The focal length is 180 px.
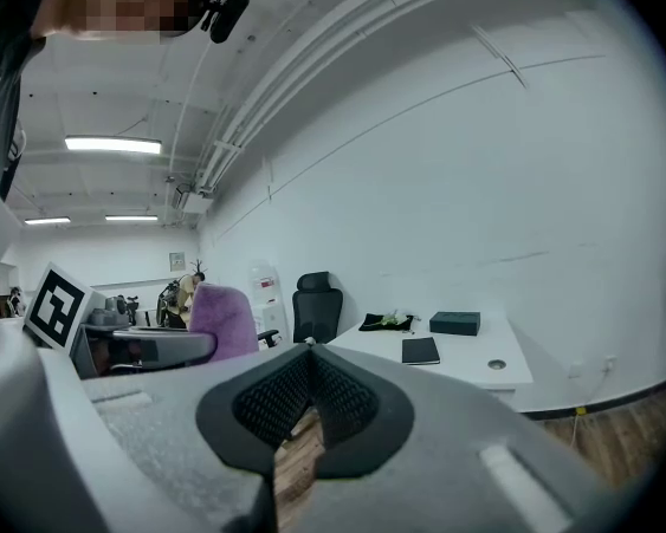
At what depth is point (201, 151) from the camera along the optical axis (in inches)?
82.94

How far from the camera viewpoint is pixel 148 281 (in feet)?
11.522

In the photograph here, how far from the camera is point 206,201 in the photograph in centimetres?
297.4

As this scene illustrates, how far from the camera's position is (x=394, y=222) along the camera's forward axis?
1.165 metres

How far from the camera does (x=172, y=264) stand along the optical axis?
4058 millimetres

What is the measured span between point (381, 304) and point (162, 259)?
5815 mm

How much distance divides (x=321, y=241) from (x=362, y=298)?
2.004 feet

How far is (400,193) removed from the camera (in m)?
1.116

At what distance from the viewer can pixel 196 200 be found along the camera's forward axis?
9.267 feet

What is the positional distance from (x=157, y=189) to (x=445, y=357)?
5.017 m

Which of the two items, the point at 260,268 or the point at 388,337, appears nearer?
the point at 388,337

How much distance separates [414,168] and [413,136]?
9.16 inches

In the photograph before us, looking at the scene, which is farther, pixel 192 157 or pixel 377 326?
pixel 192 157

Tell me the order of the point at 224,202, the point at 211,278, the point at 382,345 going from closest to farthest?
1. the point at 382,345
2. the point at 224,202
3. the point at 211,278

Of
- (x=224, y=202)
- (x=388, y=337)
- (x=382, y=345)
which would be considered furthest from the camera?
(x=224, y=202)

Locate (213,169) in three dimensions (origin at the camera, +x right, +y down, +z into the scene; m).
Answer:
(-1.761, -1.449, 2.126)

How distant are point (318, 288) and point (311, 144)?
138.6cm

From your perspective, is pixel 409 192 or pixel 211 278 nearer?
pixel 409 192

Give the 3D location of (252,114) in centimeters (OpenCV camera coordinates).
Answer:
(-77.3, -152.5, 133.9)

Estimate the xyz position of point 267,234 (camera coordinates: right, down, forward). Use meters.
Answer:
(-0.804, -0.396, 2.109)

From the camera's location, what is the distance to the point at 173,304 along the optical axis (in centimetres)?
209.5

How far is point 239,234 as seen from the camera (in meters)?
2.629

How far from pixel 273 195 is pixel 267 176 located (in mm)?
320
